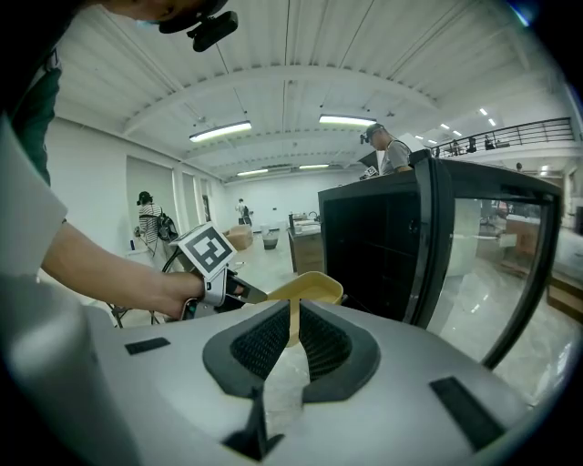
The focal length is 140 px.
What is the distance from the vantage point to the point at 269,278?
2047mm

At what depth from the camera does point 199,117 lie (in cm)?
144.9

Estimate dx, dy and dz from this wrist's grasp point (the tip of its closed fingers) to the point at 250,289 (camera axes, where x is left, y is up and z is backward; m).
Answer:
(0.067, -0.049, -0.119)

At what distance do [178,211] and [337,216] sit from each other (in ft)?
13.36

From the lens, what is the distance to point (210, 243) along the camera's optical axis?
18.3 centimetres

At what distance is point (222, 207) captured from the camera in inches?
200.38

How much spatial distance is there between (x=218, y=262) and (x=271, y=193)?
5.22m

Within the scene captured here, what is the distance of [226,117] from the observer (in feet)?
6.55

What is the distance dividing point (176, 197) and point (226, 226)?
2385 mm

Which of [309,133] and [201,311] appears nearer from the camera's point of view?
[201,311]

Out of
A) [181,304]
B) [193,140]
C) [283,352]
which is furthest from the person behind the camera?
[193,140]

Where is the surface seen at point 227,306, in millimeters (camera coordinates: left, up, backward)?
(111, -126, -203)

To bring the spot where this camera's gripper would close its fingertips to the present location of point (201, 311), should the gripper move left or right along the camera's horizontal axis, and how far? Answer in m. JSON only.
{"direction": "left", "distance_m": 0.125}

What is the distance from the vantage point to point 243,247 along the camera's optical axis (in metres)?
3.76

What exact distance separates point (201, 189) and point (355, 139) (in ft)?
17.02

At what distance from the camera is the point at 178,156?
2.66 m

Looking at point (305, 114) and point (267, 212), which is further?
point (267, 212)

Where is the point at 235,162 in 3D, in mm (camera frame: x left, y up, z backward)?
(1952, 2357, -4189)

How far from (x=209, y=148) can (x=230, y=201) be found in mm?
2420

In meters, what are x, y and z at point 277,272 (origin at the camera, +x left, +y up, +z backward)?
(0.255, -0.674, -2.196)

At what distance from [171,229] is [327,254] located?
8.495 ft

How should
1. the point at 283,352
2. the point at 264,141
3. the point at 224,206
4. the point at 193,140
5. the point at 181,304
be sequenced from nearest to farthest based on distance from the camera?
the point at 181,304
the point at 283,352
the point at 193,140
the point at 264,141
the point at 224,206

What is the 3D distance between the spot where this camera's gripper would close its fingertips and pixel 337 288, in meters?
0.20

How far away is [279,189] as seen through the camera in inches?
201.27

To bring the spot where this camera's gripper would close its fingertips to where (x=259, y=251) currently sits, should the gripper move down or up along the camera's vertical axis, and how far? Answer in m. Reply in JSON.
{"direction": "down", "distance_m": 0.458}

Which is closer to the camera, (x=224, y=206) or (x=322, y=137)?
(x=322, y=137)

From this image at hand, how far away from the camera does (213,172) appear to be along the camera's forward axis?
4.38 meters
